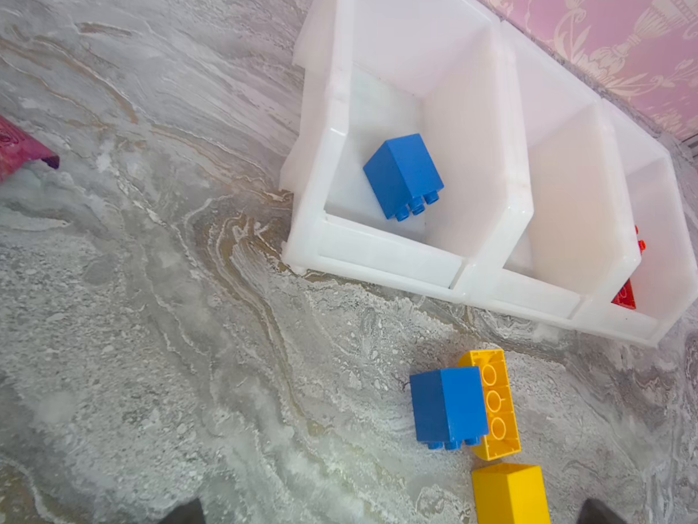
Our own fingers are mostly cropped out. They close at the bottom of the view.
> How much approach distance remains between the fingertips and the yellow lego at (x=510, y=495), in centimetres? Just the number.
9.3
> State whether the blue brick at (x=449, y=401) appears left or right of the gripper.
right
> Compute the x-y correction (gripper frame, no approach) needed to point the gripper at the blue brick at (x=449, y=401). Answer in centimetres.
3.4 right and 6.0 down
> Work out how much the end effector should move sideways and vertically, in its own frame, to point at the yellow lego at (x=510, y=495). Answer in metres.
0.072 right and 0.111 down
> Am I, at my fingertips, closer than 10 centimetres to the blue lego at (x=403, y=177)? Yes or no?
no
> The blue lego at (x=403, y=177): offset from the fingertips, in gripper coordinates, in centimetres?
0.9 right, 4.4 up and 18.6 forward
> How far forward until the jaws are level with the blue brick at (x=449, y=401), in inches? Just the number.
4.4
